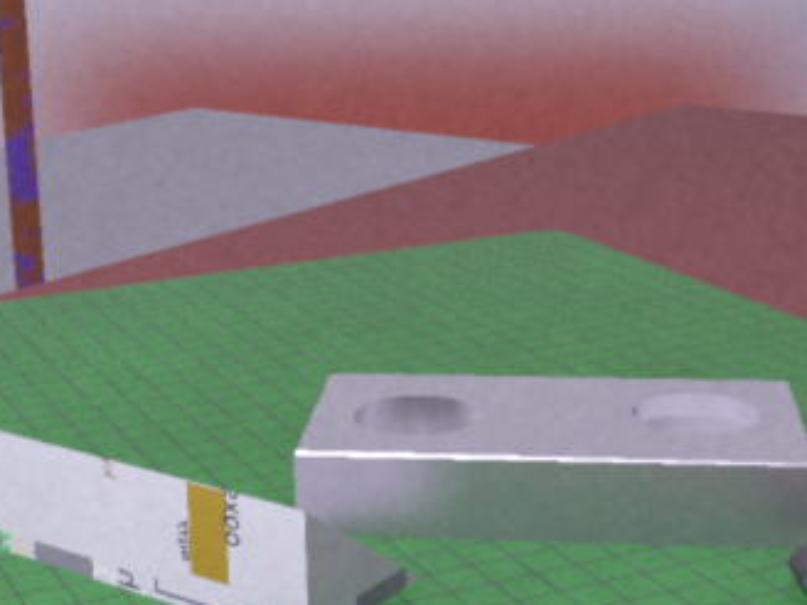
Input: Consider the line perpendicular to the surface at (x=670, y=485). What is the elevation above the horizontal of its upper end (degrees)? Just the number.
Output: 0
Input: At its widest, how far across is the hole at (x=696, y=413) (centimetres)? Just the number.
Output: 3
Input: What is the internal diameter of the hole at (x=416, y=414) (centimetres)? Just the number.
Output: 3
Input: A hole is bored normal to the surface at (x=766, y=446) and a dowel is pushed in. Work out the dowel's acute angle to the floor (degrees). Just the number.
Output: 90
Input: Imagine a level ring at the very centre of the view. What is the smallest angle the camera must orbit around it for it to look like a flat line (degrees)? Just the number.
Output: 15
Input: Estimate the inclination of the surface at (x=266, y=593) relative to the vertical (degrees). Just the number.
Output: 0
